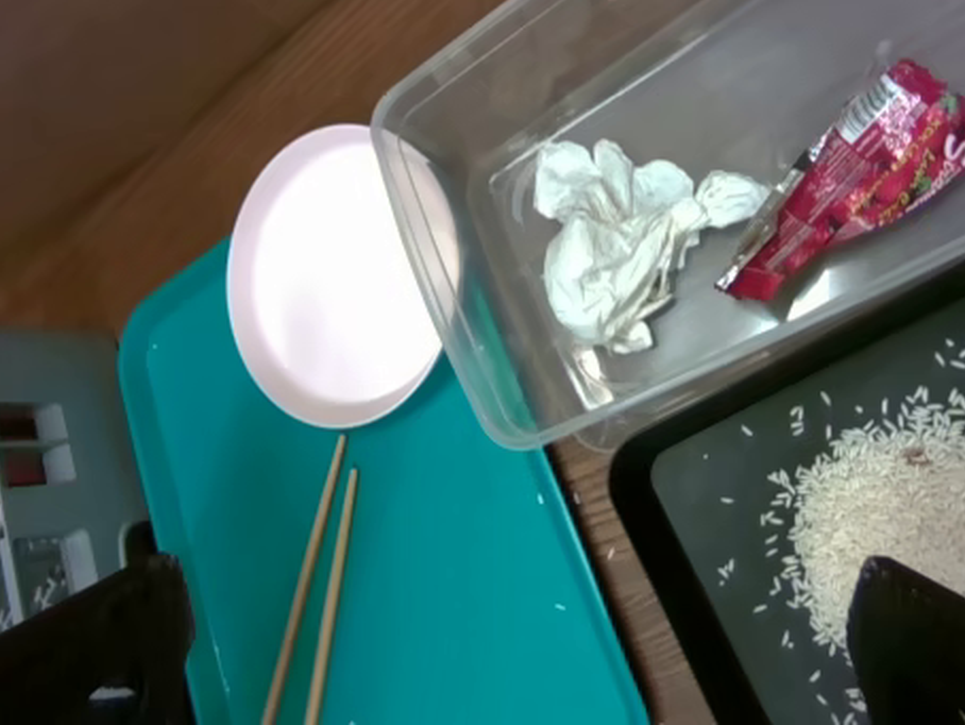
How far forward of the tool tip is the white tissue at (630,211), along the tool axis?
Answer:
roughly 28.1 cm
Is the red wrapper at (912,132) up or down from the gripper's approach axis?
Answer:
up
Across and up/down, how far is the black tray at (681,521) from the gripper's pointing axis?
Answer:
right 8.1 cm, down 15.7 cm
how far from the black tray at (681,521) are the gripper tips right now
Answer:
roughly 27.2 cm
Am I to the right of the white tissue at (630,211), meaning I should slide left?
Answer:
no
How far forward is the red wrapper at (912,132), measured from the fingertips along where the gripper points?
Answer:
roughly 24.8 cm
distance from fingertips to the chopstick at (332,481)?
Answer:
roughly 36.9 cm
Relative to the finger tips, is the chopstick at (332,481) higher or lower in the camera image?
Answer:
higher
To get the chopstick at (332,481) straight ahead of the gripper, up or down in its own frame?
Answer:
down
